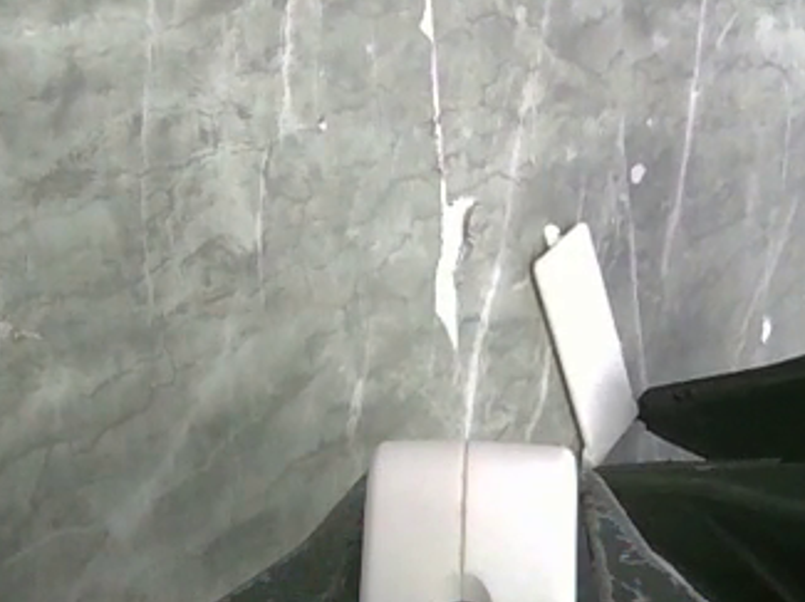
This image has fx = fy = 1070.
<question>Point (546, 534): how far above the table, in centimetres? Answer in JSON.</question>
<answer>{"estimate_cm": 9.4}</answer>
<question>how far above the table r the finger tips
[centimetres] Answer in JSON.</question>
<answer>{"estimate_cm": 5.9}</answer>
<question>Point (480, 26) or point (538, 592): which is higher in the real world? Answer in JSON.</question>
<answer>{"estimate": "point (538, 592)"}</answer>
